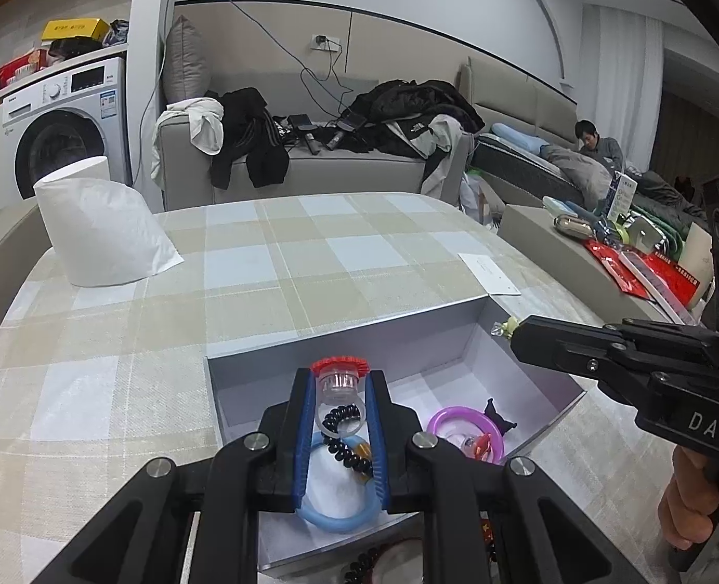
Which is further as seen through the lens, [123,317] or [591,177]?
[591,177]

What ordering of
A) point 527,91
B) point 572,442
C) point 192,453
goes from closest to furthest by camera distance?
1. point 192,453
2. point 572,442
3. point 527,91

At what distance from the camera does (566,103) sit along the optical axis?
2180 mm

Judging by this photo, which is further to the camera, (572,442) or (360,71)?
(360,71)

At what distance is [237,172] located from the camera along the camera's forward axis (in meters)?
0.996

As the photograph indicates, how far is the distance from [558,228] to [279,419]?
1.550ft

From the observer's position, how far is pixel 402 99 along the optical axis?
49.70 inches

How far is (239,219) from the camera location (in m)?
0.395

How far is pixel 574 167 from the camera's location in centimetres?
138.9

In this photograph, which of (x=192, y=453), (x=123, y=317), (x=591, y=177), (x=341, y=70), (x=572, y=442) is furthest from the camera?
(x=341, y=70)

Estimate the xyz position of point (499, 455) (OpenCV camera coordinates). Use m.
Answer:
(0.084, 0.095, 0.158)

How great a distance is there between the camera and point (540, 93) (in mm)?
1995

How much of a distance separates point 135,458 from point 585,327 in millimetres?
241

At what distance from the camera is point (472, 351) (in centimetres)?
22.5

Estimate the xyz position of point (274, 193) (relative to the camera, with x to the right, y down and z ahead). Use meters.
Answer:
(-0.303, -0.358, 1.091)

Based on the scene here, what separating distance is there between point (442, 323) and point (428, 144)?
1.299 metres

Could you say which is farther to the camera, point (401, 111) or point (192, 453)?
point (401, 111)

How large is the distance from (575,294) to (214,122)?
42.64 inches

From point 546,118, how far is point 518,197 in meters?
1.249

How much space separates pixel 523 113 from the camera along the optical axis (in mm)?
2001

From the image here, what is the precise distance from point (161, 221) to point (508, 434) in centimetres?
46.2

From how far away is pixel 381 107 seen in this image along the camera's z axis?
1.278 metres

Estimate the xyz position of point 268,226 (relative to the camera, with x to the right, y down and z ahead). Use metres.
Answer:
(-0.114, -0.084, 0.388)
